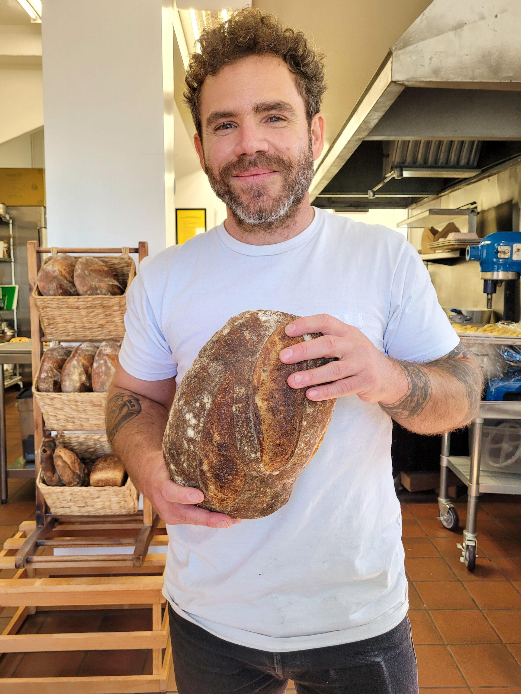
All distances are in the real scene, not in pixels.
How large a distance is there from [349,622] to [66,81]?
2.27 m

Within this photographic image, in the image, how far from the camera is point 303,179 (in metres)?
1.02

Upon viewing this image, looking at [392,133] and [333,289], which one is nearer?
[333,289]

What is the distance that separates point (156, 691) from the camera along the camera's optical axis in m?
1.80

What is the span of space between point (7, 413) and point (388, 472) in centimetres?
561

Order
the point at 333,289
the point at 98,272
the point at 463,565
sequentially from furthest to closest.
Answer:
1. the point at 463,565
2. the point at 98,272
3. the point at 333,289

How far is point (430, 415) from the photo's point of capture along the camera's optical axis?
938 mm

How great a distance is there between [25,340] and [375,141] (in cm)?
337

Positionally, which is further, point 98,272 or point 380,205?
point 380,205

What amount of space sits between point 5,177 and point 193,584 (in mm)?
7221

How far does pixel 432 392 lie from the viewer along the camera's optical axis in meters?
0.91

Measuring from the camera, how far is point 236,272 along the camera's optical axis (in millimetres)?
1020

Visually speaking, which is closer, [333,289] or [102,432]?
[333,289]

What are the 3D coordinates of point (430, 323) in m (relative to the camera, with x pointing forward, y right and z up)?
(0.98, 0.33, 0.05)

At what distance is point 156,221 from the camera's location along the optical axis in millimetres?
2256

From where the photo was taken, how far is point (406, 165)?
12.7 ft

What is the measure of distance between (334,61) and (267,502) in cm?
295

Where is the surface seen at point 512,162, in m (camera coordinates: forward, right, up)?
(3.60, 1.79, 1.31)

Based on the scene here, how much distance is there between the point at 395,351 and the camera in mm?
1021

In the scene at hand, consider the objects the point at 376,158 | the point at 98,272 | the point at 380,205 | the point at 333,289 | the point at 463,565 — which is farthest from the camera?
the point at 380,205

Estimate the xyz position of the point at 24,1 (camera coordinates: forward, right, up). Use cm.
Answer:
(300, -140, 204)

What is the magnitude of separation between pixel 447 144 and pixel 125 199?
9.24 feet

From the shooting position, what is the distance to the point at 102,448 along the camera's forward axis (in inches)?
81.7
